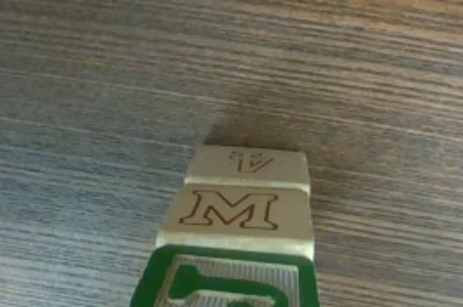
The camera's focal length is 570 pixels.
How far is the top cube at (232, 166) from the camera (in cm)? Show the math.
True size ≈ 2.9 cm
Opposite edges: (190, 163), (307, 172)
Size in pixels = √((307 - 190)² + (172 - 163)²) = 117 px
Distance from the camera = focal length × true size / size in pixels = 570 × 2.9 / 117 = 14.1 cm
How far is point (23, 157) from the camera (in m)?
0.172
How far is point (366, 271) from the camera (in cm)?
17.0
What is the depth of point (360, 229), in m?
0.167
